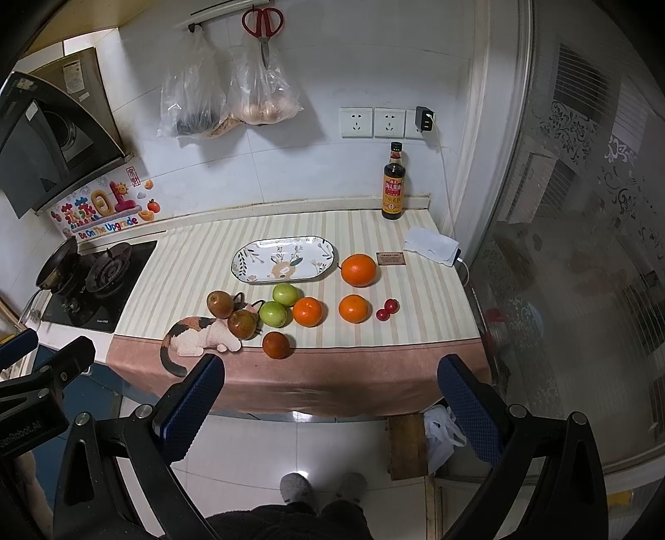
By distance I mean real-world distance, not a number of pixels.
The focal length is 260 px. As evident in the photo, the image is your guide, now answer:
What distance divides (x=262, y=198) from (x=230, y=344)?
487 mm

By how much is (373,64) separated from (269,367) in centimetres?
75.1

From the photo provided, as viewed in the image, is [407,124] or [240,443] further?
[240,443]

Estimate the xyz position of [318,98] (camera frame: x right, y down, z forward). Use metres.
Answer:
(-0.031, -0.476, 0.539)

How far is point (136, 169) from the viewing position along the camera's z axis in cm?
63.4

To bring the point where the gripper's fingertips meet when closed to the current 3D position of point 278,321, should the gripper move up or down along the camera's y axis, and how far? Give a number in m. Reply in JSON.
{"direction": "down", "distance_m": 0.044}

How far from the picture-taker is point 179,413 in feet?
0.225

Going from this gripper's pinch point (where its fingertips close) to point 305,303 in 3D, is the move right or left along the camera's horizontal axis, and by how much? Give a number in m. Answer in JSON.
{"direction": "left", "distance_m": 0.053}

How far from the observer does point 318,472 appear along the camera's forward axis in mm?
931

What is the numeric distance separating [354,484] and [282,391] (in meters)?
0.760

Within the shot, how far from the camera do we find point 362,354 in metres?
0.506

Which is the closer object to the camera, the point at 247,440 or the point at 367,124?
the point at 367,124

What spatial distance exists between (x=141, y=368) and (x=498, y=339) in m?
0.972

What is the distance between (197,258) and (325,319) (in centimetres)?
45.8

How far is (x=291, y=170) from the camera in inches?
28.14

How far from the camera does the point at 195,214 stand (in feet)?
2.670

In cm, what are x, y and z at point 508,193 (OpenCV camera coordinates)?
(45.8, -23.2, 52.0)

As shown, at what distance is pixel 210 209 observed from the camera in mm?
810

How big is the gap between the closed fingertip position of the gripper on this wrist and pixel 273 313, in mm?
416

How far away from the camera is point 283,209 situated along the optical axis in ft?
2.666

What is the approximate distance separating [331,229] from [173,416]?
2.365 feet

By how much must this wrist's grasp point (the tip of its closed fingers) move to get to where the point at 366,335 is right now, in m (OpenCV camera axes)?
(0.074, 0.073, 0.403)

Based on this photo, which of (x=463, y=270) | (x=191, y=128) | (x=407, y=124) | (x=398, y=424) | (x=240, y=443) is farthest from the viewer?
(x=240, y=443)

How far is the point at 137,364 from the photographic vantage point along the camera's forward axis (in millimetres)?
494

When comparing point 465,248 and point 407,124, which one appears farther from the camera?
point 465,248

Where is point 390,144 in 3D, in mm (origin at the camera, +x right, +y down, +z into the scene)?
(163, -375, 614)

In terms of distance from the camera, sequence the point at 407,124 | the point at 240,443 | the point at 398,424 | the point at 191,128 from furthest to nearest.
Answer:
the point at 240,443 → the point at 398,424 → the point at 407,124 → the point at 191,128
